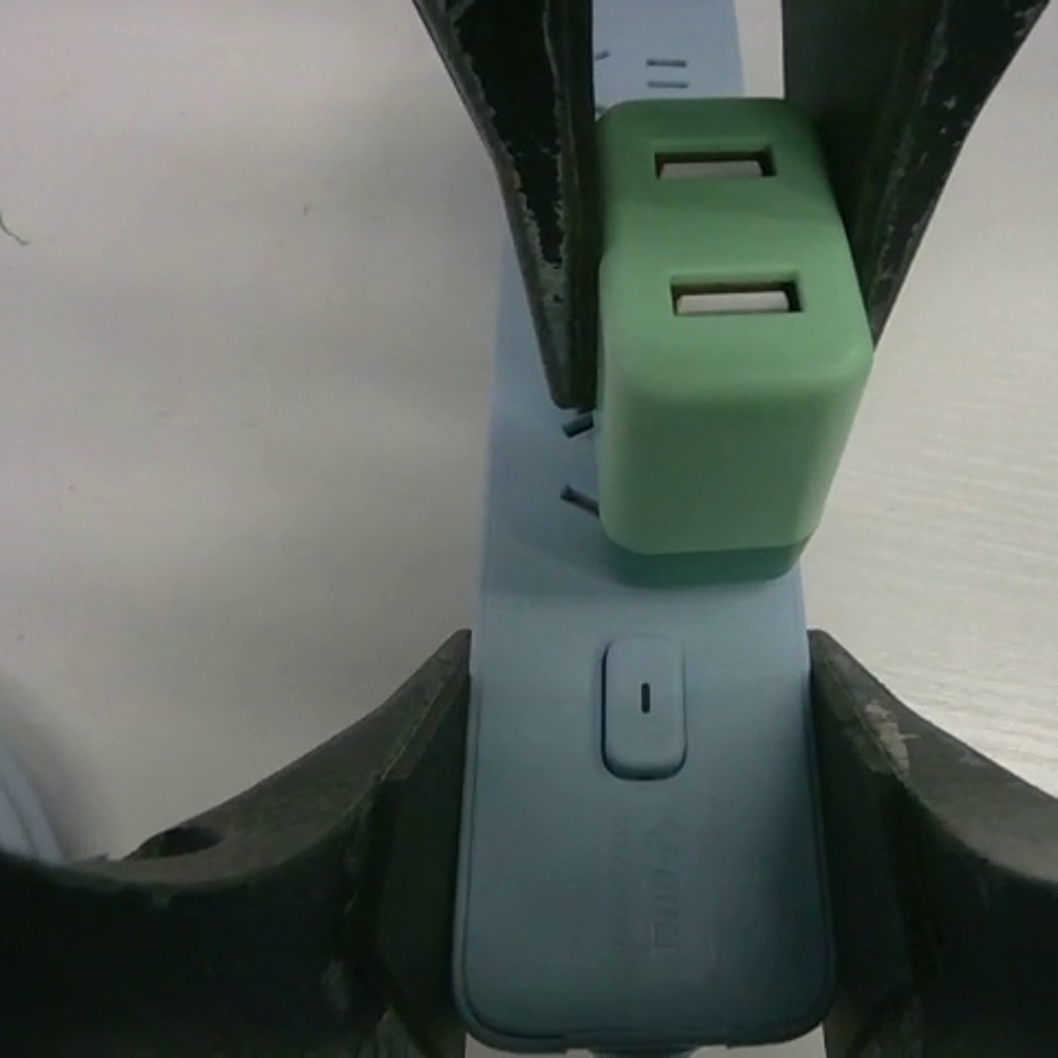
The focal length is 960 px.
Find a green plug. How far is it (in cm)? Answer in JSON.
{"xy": [730, 422], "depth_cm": 9.1}
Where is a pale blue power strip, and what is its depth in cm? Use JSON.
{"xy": [640, 884], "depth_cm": 10.7}
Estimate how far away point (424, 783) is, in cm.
9.3
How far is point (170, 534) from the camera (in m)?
0.193
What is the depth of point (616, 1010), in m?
0.102
